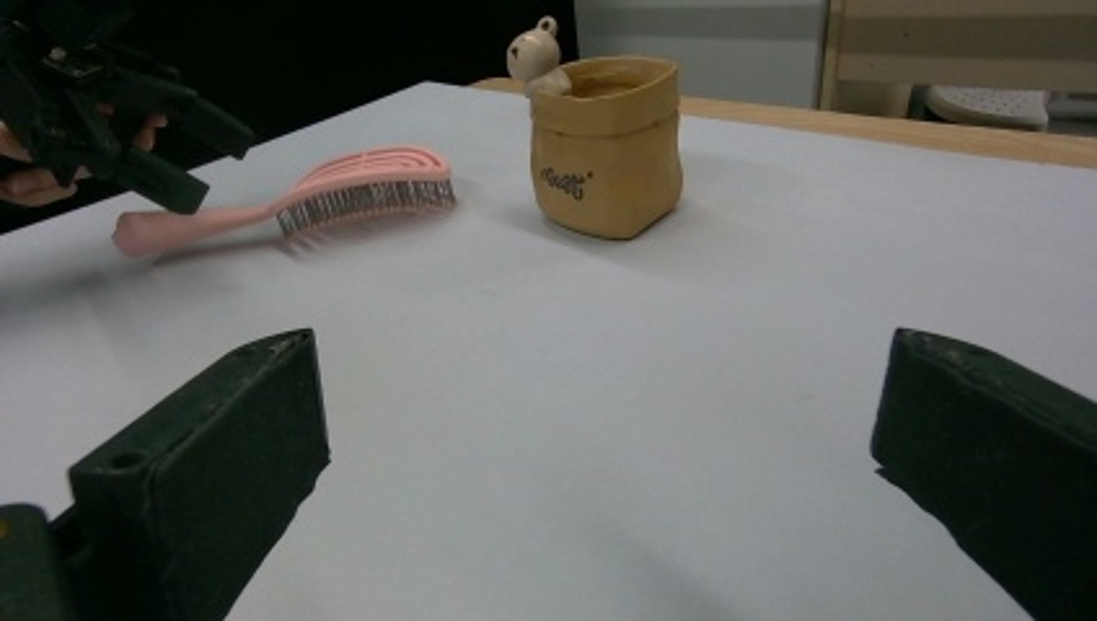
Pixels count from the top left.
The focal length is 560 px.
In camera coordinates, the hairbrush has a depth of 358 mm.
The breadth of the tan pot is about 75 mm.
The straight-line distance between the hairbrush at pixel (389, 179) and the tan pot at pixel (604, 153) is 154 mm.
